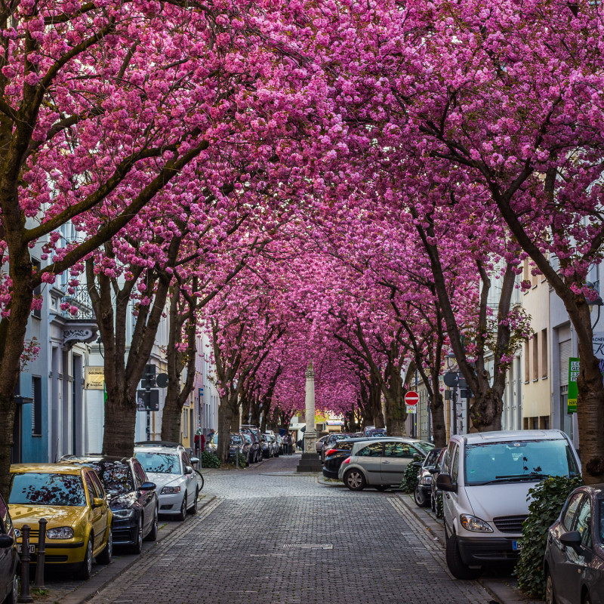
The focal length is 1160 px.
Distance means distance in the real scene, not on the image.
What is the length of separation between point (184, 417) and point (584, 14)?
5256 centimetres

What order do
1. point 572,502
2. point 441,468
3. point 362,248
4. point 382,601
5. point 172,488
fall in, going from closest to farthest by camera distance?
point 572,502 → point 382,601 → point 441,468 → point 172,488 → point 362,248

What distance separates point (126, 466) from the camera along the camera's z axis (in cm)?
1780

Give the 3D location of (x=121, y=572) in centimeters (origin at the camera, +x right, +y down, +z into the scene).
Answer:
(-232, 347, 1491)

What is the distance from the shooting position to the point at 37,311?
3067 centimetres

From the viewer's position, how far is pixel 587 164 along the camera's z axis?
15.6m

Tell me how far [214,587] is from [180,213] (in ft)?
26.7

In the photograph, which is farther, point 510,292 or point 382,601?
point 510,292

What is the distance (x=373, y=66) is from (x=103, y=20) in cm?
307

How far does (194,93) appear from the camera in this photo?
13312 millimetres

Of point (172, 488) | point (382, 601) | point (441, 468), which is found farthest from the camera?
point (172, 488)

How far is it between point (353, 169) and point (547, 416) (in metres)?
24.8

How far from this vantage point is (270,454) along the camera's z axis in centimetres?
7262

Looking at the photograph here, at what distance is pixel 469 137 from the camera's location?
1395cm

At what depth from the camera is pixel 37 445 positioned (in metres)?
31.1

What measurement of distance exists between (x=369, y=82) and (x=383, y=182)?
2.49 metres

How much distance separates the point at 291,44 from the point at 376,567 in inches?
278

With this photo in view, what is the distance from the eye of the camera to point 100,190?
522 inches

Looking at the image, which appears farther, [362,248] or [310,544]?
[362,248]

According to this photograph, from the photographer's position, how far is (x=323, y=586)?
13.5 metres

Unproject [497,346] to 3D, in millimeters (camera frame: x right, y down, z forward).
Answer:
(3944, 892, 23484)

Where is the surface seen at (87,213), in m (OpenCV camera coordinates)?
(-3.40, -1.40, 18.39)

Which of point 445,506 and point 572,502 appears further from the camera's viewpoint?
point 445,506
